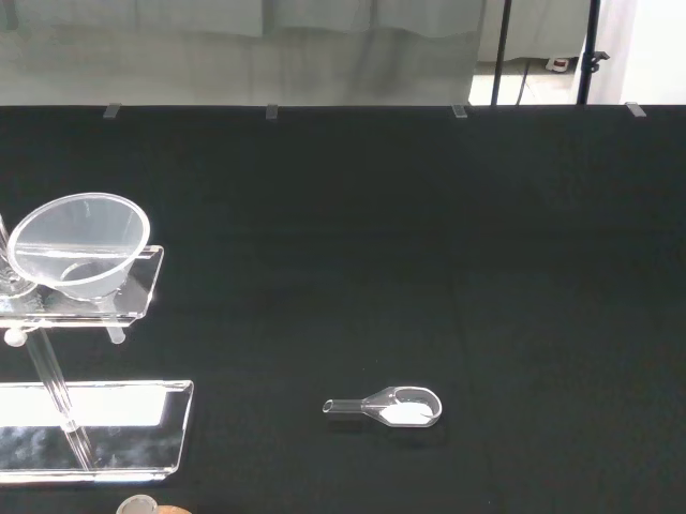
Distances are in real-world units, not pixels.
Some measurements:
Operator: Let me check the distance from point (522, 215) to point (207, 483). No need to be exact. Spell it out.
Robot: fifty-one centimetres
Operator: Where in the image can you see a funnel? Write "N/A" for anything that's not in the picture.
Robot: (78, 241)
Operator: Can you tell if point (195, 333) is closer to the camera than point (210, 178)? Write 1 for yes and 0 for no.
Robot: 1
